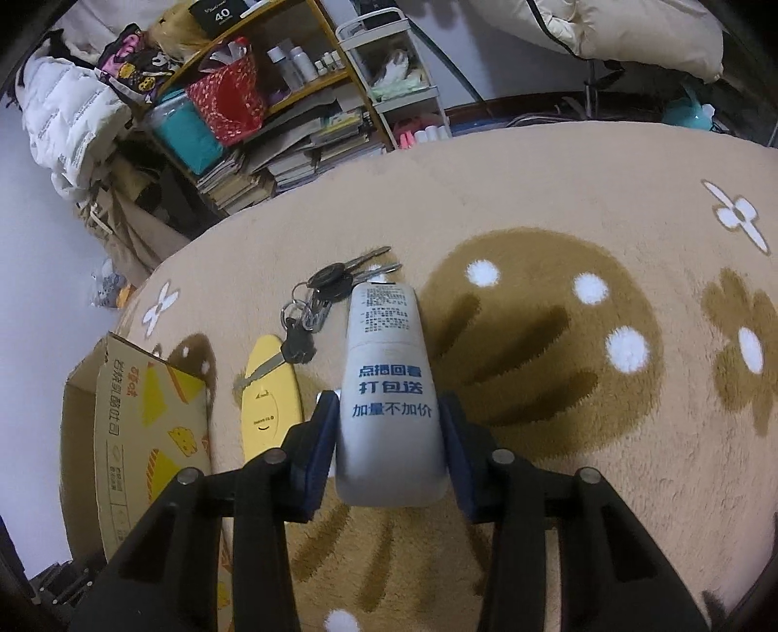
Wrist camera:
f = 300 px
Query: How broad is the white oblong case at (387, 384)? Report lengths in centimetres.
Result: 3.6
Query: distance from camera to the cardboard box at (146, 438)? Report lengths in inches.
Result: 5.8
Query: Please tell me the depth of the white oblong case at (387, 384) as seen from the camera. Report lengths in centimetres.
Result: 10.8
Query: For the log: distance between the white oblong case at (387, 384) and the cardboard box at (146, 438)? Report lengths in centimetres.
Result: 18.2
